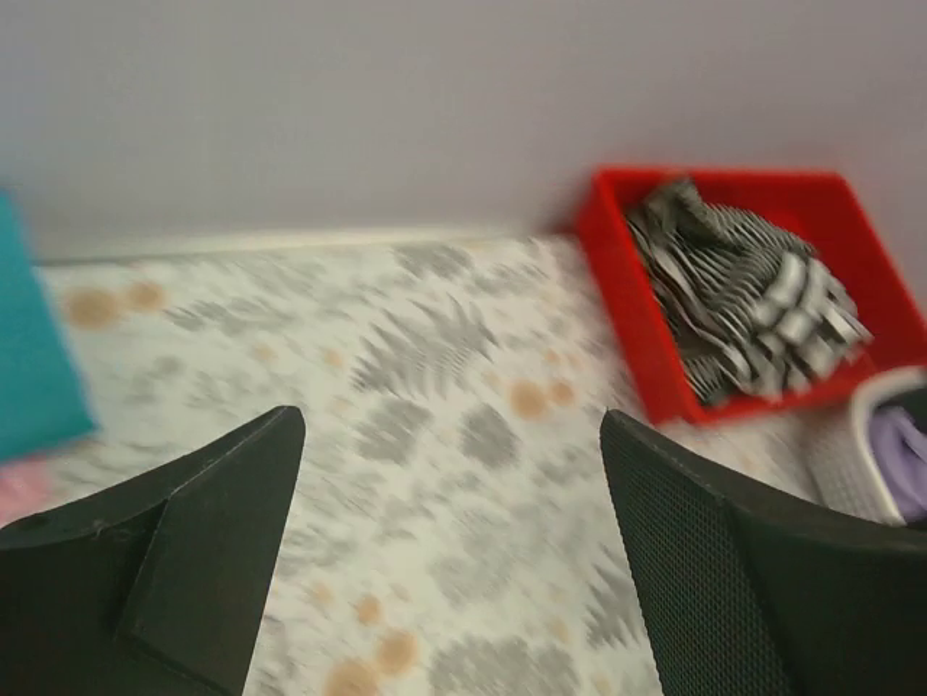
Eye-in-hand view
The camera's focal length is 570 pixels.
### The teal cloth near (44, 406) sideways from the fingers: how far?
Left 10.8 inches

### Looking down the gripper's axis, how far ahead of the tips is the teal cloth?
~5.2 inches

